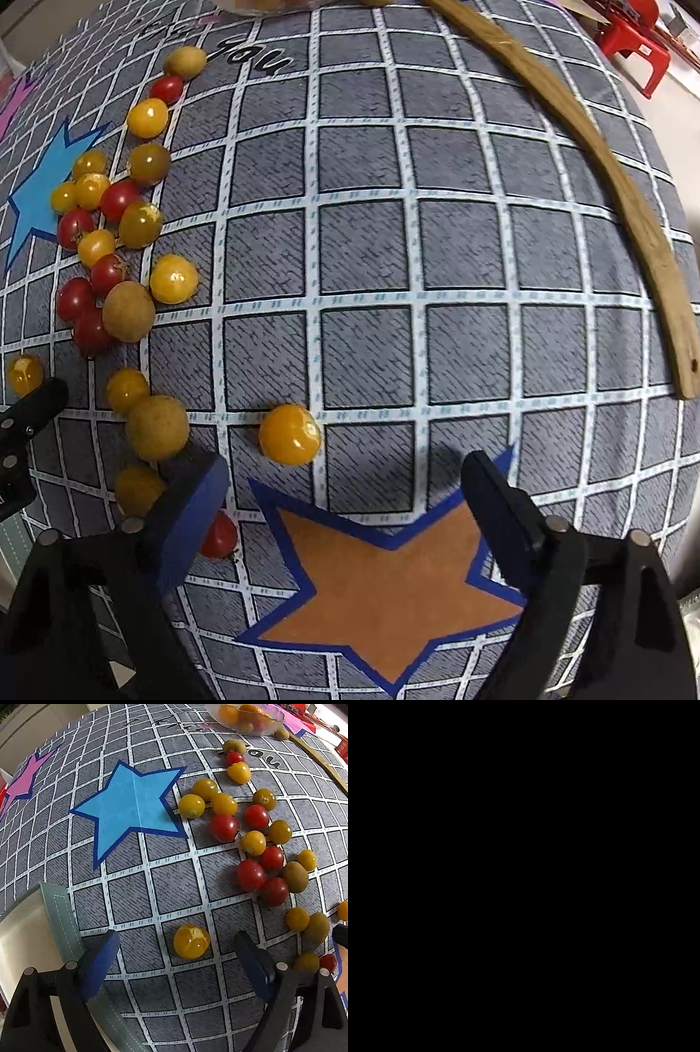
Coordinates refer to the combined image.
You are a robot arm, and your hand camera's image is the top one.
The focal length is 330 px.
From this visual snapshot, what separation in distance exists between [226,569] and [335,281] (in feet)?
0.517

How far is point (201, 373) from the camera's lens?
0.142 metres

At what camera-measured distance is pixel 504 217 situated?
0.132m

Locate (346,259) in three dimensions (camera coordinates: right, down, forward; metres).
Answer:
(-0.001, -0.039, 0.138)

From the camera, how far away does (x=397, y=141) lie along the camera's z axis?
0.448 feet

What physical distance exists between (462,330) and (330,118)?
0.407 feet

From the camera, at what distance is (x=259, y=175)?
0.142 m

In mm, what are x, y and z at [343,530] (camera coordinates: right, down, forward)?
(-3, 83, 136)

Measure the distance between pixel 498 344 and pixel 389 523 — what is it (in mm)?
93

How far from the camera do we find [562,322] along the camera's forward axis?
0.129 metres

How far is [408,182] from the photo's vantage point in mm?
136

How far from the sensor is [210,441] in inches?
5.58

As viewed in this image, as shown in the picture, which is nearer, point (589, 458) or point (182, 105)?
point (589, 458)

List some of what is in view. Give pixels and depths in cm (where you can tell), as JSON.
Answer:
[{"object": "curved wooden strip", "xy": [621, 188]}, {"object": "orange star", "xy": [395, 580], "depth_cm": 13.4}, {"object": "yellow tomato", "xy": [290, 434]}]

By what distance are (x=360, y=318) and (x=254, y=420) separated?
63 mm

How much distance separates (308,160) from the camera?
14.0 cm
